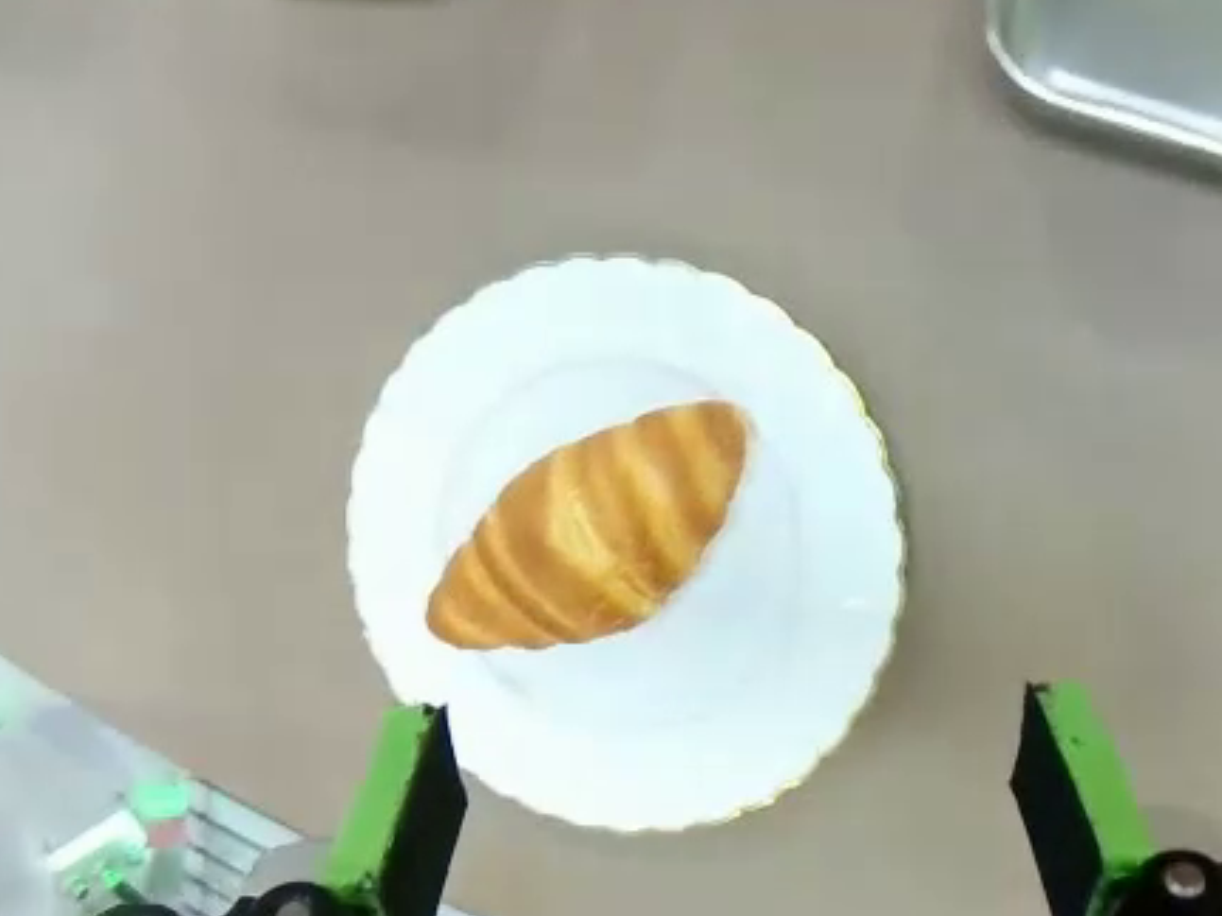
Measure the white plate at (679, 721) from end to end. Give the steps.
Real size ≈ 22.1 cm
Edges: (626, 259), (626, 829)
Size in the image = 829 - 259 = 570 px
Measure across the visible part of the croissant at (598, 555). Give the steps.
Real size ≈ 6.7 cm
Edges: (558, 449), (625, 627)
Size in the image = √((625 - 558)² + (627 - 449)²) = 190 px
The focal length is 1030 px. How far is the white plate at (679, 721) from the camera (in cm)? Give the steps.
Distance = focal length · real size / size in the image = 1030 · 22.1 / 570 = 39.9 cm
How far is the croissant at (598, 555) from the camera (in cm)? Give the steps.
Distance = focal length · real size / size in the image = 1030 · 6.7 / 190 = 36.3 cm
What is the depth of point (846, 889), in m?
0.381
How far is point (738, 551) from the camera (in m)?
0.377
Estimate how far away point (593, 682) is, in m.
0.393
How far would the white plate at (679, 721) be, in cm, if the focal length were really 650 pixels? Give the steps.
Distance = focal length · real size / size in the image = 650 · 22.1 / 570 = 25.2 cm
